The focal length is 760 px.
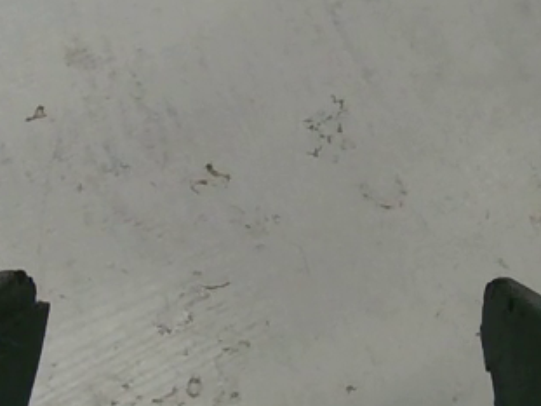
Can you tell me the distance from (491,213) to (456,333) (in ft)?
0.226

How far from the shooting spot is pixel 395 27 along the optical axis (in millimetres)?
431

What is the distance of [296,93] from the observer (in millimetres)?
412

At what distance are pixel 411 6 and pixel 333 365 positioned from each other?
0.692ft

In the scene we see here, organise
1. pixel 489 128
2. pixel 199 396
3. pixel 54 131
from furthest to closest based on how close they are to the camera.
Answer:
pixel 489 128
pixel 54 131
pixel 199 396

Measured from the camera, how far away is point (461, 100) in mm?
422

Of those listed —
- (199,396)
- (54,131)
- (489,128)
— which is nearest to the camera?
(199,396)

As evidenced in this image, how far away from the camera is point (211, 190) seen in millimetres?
390

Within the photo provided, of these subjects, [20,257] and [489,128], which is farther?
[489,128]

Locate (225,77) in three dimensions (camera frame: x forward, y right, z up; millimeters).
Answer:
(409, -24, 68)

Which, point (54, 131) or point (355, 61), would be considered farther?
point (355, 61)

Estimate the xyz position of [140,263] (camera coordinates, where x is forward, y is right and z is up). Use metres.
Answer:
(0.374, -0.064, -0.030)

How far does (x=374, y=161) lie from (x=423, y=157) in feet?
0.090

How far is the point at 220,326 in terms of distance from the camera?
37.0 centimetres

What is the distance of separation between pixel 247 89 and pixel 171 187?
0.226 feet

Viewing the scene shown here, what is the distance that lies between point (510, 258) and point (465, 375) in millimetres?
68

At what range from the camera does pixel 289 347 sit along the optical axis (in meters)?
0.371

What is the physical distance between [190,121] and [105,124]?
4.4cm

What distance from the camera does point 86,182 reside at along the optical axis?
0.384 m

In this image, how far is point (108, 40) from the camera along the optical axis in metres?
0.408

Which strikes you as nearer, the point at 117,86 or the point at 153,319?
the point at 153,319

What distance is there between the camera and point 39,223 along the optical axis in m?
0.374

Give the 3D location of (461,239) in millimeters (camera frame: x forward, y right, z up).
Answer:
(398, 101, -19)
